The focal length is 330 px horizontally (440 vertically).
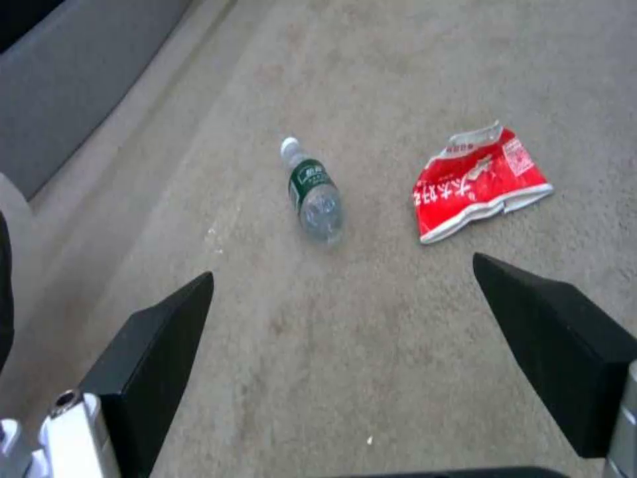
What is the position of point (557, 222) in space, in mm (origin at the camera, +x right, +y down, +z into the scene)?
(276, -11, 378)

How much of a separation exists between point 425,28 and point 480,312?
48.7 centimetres

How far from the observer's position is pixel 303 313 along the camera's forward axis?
1.310 feet

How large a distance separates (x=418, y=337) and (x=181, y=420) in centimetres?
27.2

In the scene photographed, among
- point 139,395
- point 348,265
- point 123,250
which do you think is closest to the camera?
point 139,395

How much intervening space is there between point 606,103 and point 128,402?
599 mm

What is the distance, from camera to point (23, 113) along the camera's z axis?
0.667 m

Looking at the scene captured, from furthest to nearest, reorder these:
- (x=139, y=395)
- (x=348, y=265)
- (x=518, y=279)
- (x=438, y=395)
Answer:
(x=348, y=265) > (x=438, y=395) > (x=518, y=279) > (x=139, y=395)

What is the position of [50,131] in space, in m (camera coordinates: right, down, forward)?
(-0.587, -0.170, 0.710)

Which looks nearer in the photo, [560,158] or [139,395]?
[139,395]

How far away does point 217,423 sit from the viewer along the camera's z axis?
13.99 inches

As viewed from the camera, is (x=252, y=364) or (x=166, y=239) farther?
(x=166, y=239)

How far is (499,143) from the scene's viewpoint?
412 millimetres

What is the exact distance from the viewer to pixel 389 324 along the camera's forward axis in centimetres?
36.6

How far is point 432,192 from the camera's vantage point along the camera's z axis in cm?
41.9

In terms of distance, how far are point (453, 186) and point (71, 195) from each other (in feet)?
2.383

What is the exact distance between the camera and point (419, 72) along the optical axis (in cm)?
59.1

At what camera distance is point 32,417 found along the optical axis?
0.419m

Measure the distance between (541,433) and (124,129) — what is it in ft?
2.812

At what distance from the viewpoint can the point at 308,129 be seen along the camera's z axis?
0.584m

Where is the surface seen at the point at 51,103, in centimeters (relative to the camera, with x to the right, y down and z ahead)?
(-58.1, -21.5, 70.5)

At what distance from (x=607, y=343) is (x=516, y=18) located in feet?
2.234

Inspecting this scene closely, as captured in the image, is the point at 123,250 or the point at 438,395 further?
the point at 123,250
